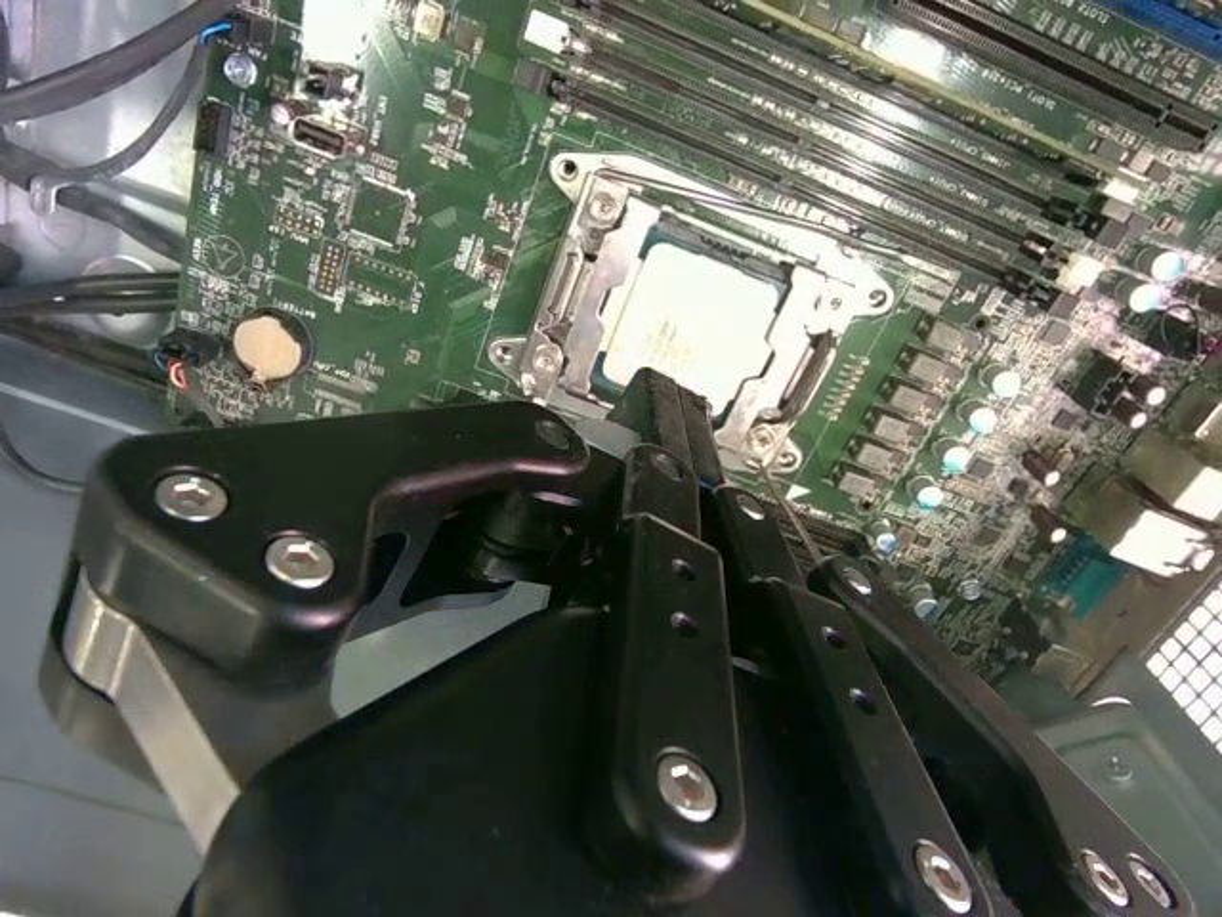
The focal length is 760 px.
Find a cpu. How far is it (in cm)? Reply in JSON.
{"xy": [692, 316], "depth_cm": 21.5}
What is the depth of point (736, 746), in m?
0.069
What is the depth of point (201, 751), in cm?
6.3
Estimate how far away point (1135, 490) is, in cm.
22.6
